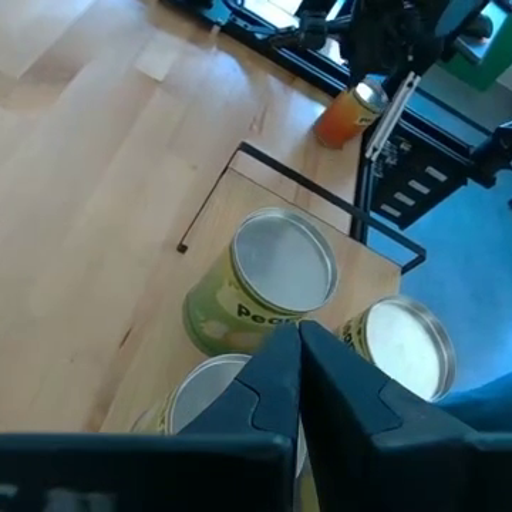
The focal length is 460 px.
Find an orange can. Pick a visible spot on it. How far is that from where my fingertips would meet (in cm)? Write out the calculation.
Where the fingertips would meet: at (291, 341), depth ≈ 11.0 cm
Orange can: at (356, 107), depth ≈ 69.7 cm
Forward = object depth − fingertip depth = 69.7 − 11.0 = 58.7 cm
Right of the fingertips ≈ 15.3 cm
Down from the fingertips ≈ -25.2 cm
Distance = √(forward² + right² + down²) = √(58.7² + 15.3² + (-25.2)²) = 65.7 cm
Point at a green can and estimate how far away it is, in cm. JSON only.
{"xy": [268, 282], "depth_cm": 25.8}
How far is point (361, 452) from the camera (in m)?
0.060
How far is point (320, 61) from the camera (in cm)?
82.5
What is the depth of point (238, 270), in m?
0.254
